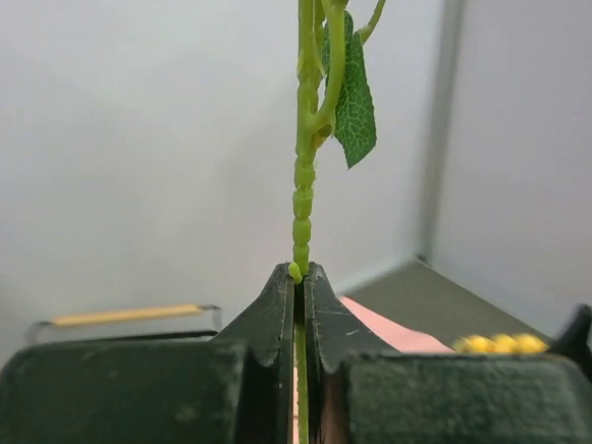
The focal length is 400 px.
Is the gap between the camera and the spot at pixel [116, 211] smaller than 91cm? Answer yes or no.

Yes

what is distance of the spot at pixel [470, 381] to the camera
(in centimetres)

3.2cm from the camera.

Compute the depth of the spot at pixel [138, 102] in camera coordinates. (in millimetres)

That's 625mm.

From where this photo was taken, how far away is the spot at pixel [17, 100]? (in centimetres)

Depth: 54.3cm.

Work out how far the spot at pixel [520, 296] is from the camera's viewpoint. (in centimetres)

About 94.0cm from the camera.

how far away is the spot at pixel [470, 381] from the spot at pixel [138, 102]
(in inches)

Roughly 26.7in.

